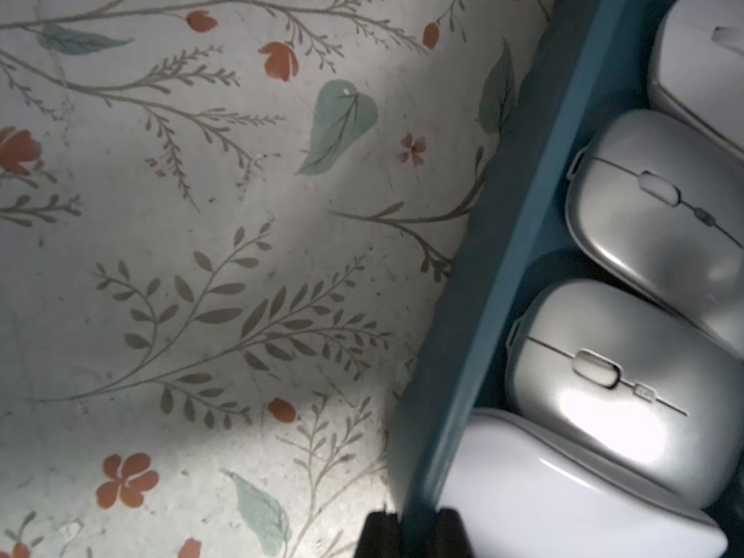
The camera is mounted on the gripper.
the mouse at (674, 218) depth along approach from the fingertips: 0.065 m.
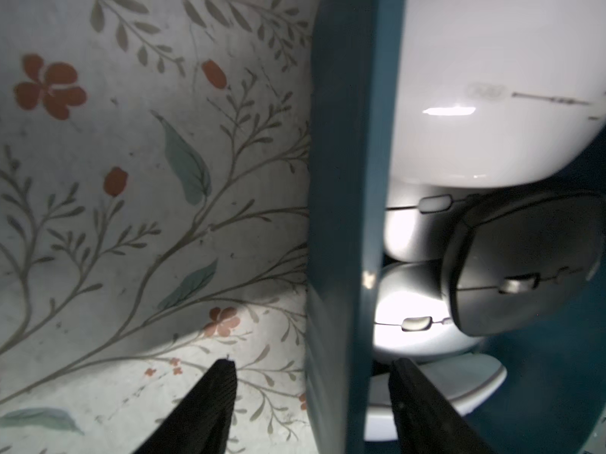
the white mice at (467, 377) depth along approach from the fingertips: 0.020 m.
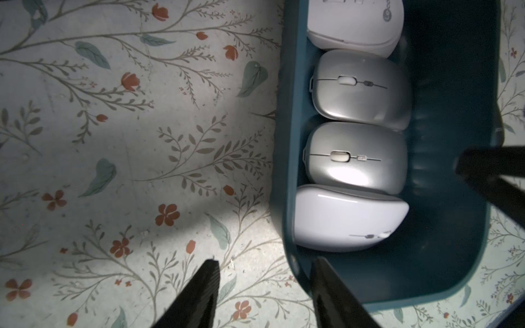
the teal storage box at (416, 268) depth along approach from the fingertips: 0.031 m.
